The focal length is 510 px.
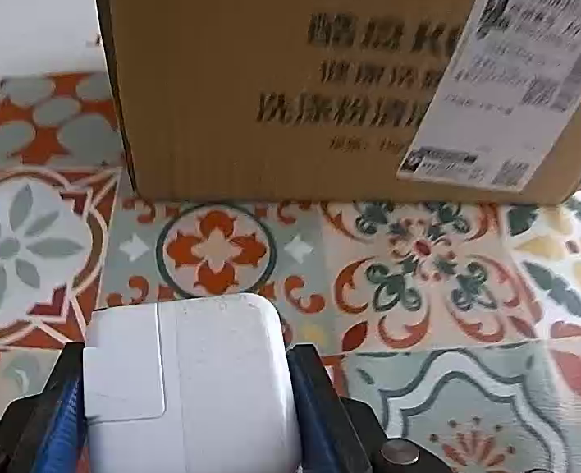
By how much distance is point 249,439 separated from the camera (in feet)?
0.304

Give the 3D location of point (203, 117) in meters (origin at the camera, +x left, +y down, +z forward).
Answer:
(0.032, -0.046, 0.188)

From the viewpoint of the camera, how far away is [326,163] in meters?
0.216

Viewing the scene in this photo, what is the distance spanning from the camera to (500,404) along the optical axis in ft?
0.599

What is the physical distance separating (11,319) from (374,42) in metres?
0.175

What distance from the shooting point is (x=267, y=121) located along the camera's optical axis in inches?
7.62

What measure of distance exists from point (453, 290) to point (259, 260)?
0.087 m

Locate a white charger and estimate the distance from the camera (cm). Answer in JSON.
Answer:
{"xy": [191, 395], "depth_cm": 9.6}

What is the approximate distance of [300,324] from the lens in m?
0.196

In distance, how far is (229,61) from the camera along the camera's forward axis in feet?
0.557

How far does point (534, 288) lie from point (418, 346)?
7.4 centimetres

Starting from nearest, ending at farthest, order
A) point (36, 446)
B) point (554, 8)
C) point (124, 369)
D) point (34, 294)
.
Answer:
point (36, 446), point (124, 369), point (554, 8), point (34, 294)

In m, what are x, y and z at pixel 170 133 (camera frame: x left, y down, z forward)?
(0.047, -0.041, 0.193)

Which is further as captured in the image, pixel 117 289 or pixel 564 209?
pixel 564 209

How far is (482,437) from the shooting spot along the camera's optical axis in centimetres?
17.3

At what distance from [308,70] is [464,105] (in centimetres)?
6.9

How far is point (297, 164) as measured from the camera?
21.4cm
